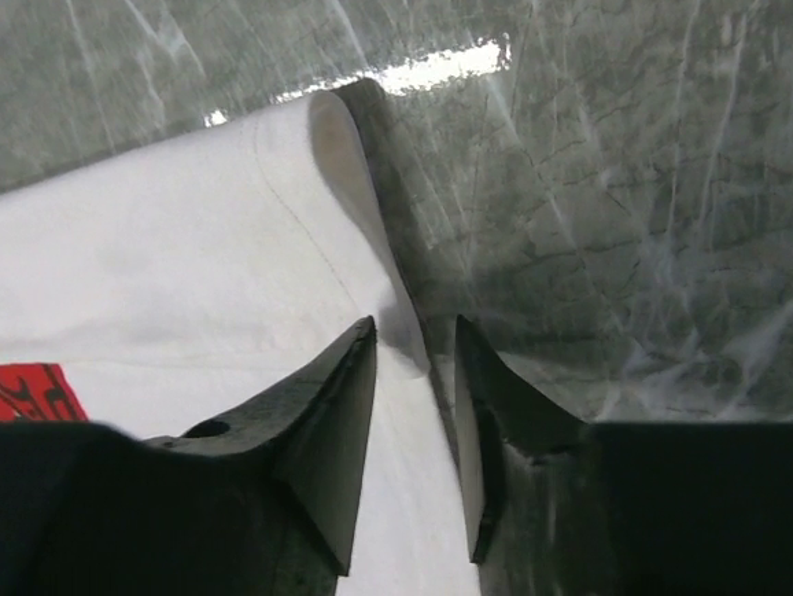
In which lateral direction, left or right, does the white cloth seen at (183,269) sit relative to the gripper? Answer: left
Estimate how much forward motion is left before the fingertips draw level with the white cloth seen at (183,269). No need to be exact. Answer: 3 centimeters
